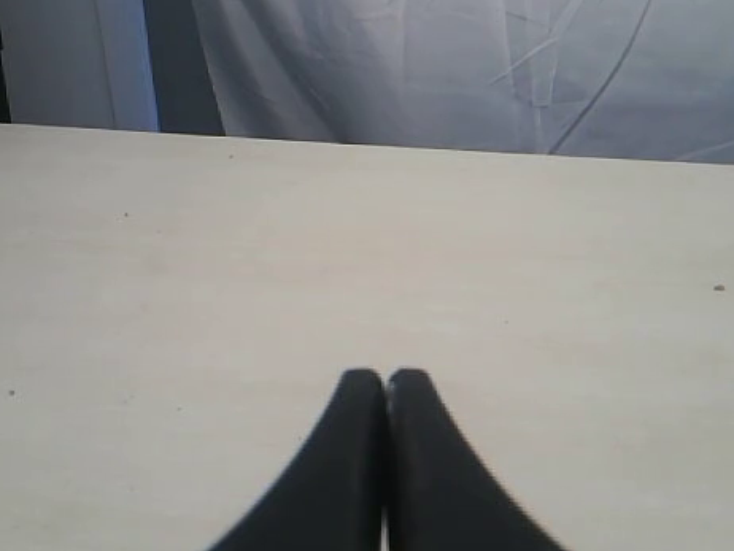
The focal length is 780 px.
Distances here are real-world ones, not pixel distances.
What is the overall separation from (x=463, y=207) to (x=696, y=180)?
20.4cm

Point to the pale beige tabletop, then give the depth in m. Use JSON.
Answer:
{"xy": [191, 265], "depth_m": 0.507}

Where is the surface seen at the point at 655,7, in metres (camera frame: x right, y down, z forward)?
(0.272, -0.253, 0.722)

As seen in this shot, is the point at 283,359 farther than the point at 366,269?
No

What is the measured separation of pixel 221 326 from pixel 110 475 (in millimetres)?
115

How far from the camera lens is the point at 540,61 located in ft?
2.502

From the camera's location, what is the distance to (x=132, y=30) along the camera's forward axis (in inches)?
38.30

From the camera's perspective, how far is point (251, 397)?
1.327ft

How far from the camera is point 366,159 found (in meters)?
0.653

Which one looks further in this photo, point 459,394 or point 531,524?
point 459,394

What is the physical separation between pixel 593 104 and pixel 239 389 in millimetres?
526

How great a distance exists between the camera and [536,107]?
787mm

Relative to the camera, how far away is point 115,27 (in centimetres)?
97.9

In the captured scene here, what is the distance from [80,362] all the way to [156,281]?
81 millimetres

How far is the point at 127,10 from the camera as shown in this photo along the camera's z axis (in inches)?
37.74

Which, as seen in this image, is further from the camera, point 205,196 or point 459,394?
point 205,196

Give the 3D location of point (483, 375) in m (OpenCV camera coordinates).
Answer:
(0.062, 0.053, 0.422)

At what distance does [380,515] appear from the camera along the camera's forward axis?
98mm
